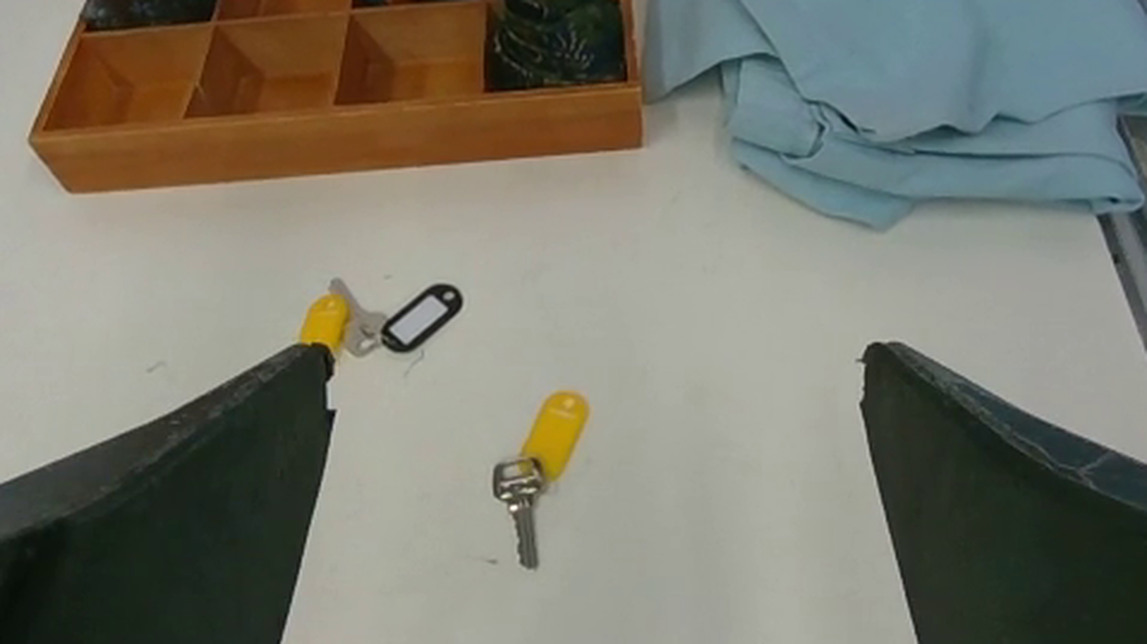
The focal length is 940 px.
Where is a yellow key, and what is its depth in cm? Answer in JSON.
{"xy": [563, 417], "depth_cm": 44.9}
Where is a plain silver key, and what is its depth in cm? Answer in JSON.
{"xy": [520, 477], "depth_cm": 43.1}
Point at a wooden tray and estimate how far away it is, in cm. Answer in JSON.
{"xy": [302, 82], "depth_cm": 59.5}
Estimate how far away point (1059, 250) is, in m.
0.493
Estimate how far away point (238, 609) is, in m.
0.111
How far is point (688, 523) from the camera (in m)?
0.418
